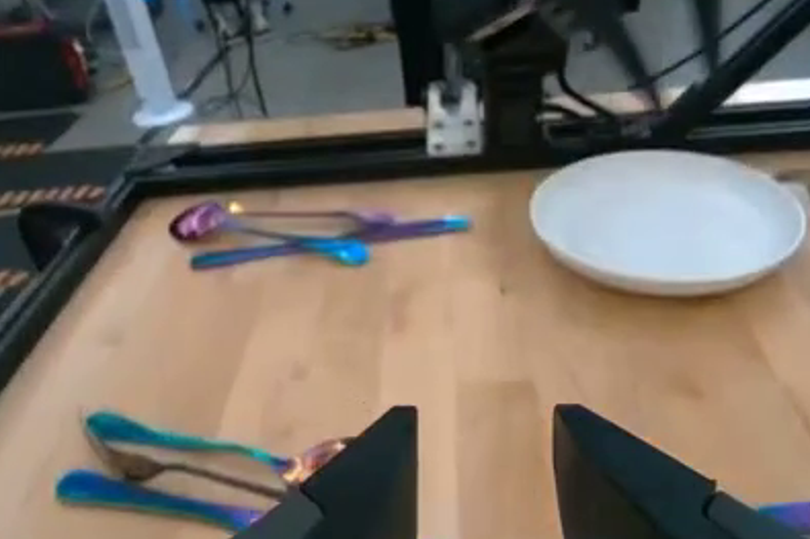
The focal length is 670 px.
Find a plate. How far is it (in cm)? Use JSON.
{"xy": [665, 222], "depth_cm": 51.7}
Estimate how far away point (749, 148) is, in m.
0.609
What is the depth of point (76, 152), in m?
2.965
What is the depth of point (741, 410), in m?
0.367
